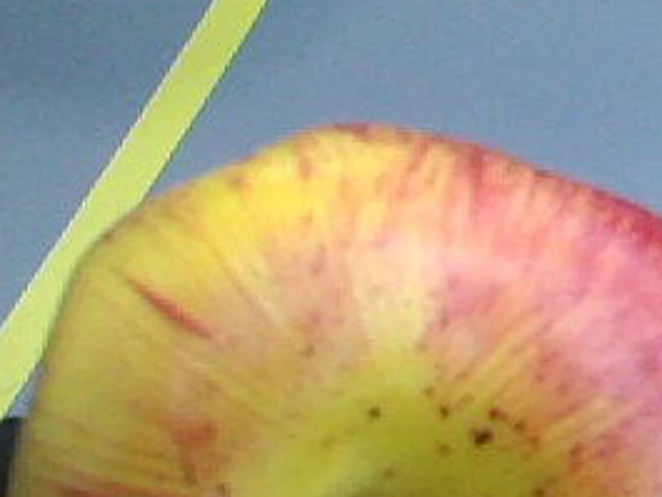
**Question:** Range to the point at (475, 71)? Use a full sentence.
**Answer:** The point at (475, 71) has a depth from the camera of 121.4 centimeters.

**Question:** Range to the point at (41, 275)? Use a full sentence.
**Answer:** The point at (41, 275) has a depth from the camera of 120.8 centimeters.

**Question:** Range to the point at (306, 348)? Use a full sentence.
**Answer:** The point at (306, 348) has a depth from the camera of 9.0 centimeters.

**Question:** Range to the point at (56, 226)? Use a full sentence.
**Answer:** The point at (56, 226) has a depth from the camera of 122.6 centimeters.

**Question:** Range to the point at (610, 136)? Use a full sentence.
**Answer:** The point at (610, 136) has a depth from the camera of 116.2 centimeters.

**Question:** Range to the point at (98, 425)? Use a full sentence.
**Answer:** The point at (98, 425) has a depth from the camera of 9.0 centimeters.

